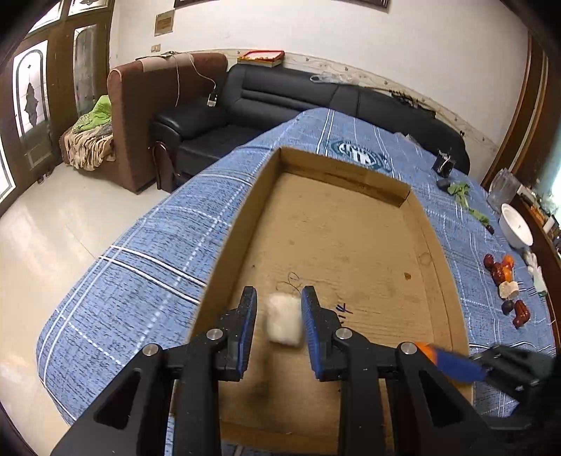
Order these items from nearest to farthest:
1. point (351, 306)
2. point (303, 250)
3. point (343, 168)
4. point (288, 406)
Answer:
point (288, 406)
point (351, 306)
point (303, 250)
point (343, 168)

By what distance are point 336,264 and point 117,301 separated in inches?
7.47

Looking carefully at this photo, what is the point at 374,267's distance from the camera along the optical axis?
20.0 cm

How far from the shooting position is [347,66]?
3.697 ft

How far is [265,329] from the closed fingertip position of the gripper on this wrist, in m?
0.035

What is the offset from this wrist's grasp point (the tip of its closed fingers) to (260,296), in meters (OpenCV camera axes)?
(-0.014, 0.011, 0.029)

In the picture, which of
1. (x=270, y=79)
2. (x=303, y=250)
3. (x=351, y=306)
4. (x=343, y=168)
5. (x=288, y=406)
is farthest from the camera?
(x=270, y=79)

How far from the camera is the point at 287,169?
29.4 cm

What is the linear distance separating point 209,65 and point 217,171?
157.3 cm

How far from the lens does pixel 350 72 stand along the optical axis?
1149mm

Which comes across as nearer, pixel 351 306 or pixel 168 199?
pixel 351 306

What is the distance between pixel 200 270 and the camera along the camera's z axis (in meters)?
0.164

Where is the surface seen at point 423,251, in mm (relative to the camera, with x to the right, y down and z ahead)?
(170, 18, 213)

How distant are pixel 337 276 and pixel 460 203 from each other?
17.15 inches

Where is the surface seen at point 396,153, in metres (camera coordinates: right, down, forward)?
(0.316, -0.223, 0.489)

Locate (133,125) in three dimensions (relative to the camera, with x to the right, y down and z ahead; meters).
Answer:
(-0.890, -0.672, 0.963)

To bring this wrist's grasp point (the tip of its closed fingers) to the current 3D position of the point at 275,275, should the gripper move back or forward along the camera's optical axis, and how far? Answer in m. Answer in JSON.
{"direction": "forward", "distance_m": 0.045}

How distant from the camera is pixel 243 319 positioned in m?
0.092

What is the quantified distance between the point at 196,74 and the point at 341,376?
1708 mm

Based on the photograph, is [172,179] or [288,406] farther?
[172,179]

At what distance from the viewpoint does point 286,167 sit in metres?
0.294

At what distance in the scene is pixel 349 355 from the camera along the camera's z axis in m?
0.066

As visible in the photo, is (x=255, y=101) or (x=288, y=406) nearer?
(x=288, y=406)

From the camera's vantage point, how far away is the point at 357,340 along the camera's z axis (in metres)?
0.072

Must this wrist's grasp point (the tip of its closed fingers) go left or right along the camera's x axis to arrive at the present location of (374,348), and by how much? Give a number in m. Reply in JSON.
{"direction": "right", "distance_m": 0.038}

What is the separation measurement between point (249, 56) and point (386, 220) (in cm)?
166.1
